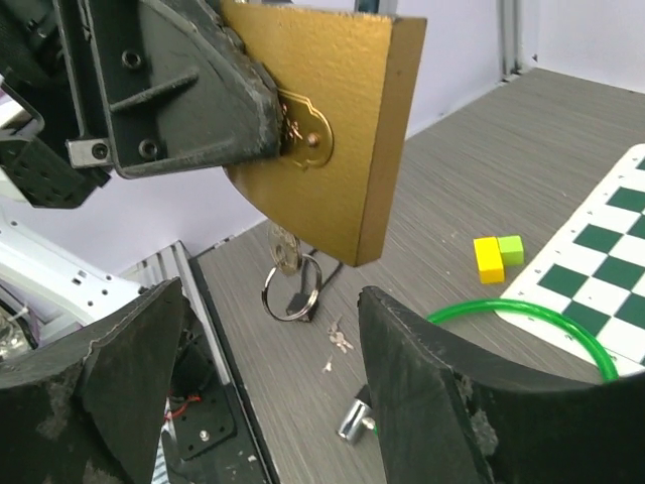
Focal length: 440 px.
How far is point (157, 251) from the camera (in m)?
0.808
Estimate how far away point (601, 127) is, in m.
0.617
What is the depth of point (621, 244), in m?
0.477
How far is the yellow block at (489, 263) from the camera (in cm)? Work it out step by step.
Real size: about 5.4 cm
Edges: (485, 238), (493, 283)
Apparent size = sqrt((493 - 485)^2 + (283 - 238)^2) = 46 px
Distance from the camera = focal length * real size / apparent size = 440 * 5.4 / 46 = 51.7 cm
